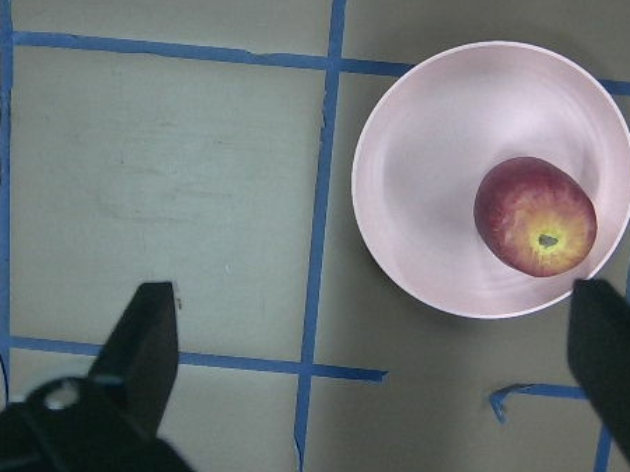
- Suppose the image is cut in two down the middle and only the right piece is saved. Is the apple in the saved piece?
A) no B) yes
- B
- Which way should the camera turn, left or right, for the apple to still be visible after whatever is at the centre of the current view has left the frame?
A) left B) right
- B
